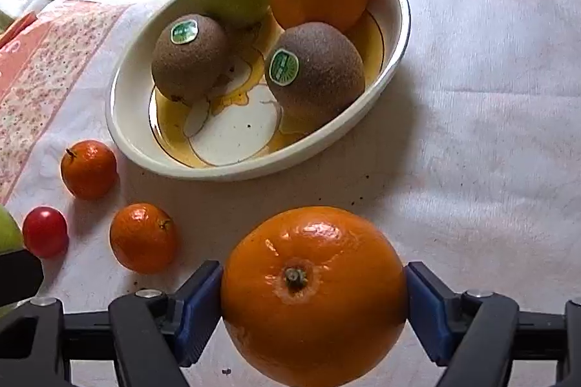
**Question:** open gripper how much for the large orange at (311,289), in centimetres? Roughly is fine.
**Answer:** 5 cm

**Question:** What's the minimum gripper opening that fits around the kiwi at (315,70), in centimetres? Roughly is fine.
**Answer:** 5 cm

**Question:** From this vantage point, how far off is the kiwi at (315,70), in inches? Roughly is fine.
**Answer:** 10 in

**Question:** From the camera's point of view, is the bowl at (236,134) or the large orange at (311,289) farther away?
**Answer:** the bowl

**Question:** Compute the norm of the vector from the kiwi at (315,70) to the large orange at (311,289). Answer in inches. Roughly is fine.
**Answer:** 6 in

